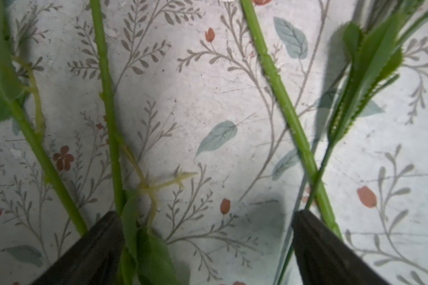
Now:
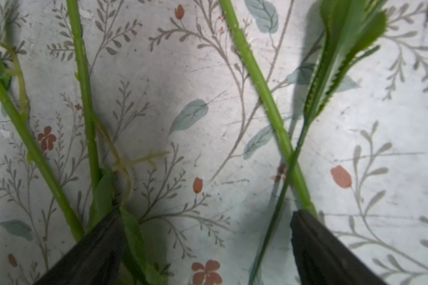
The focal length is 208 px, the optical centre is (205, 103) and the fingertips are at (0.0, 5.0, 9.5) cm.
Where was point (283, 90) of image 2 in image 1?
[311, 113]
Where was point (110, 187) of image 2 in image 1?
[134, 210]
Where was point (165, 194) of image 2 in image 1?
[191, 216]
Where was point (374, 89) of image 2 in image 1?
[397, 114]
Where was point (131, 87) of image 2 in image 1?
[158, 107]
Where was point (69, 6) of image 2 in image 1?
[95, 23]
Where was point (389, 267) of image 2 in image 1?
[411, 283]
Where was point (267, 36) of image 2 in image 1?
[296, 62]
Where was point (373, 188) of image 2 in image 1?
[397, 207]
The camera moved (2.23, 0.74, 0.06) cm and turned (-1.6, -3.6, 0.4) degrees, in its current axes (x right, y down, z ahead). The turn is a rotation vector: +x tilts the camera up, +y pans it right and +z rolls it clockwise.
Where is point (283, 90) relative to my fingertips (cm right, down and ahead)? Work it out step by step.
Same point in image 1: (311, 113)
Lens distortion: small
Without the rotation = (311, 113) rotated by (1.6, 3.6, -0.4) degrees = (328, 107)
Disparity in x = 328 - 283 = 45 px
Pixels from centre = 328 - 205 = 123 px
Depth = (focal length * move right - pixels from centre * move ahead) / disparity = (208 * 2.23 - 123 * 0.06) / 45 = (463.84 - 7.38) / 45 = 456.46 / 45 = 10.1 cm
Right of the camera = (x - centre x) * depth / focal length = (283 - 205) * 10.1 / 208 = 3.8 cm
Down from the camera = (y - centre y) * depth / focal length = (90 - 103) * 10.1 / 208 = -0.6 cm
Offset = (right, down, depth) - fingertips = (3.8, -0.6, 10.1) - (0.0, 5.0, 9.5) = (3.8, -5.6, 0.6) cm
Would closing now pinch that exact spot? no
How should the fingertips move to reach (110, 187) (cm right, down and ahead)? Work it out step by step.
Same point in image 1: (134, 210)
Lens distortion: small
Without the rotation = (134, 210) rotated by (1.6, 3.6, -0.4) degrees = (150, 201)
Disparity in x = 150 - 110 = 40 px
Pixels from centre = 150 - 205 = -55 px
Depth = (focal length * move right - pixels from centre * move ahead) / disparity = (208 * 2.23 - (-55) * 0.06) / 40 = (463.84 - (-3.3)) / 40 = 467.14 / 40 = 11.7 cm
Right of the camera ≈ -5.4 cm
Down from the camera ≈ 4.4 cm
Offset = (right, down, depth) - fingertips = (-5.4, 4.4, 11.7) - (0.0, 5.0, 9.5) = (-5.4, -0.6, 2.2) cm
Would closing now pinch that exact spot? no
